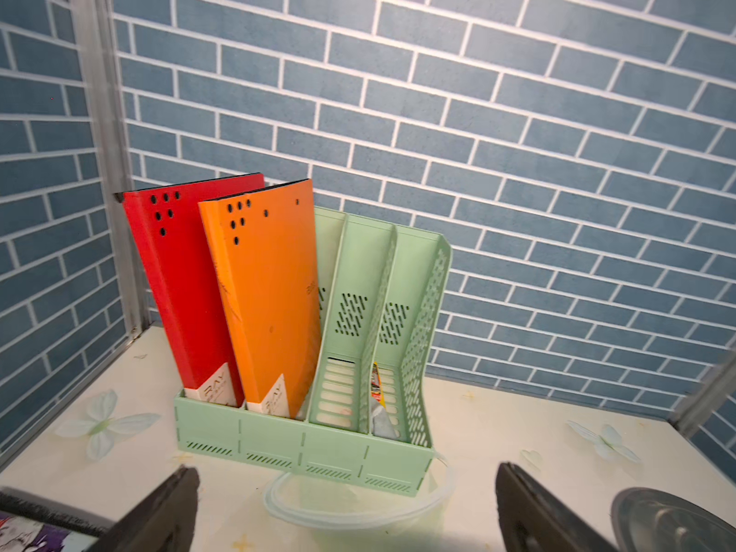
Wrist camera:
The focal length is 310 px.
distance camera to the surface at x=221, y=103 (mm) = 477
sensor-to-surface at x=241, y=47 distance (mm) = 451
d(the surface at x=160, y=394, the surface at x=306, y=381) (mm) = 226
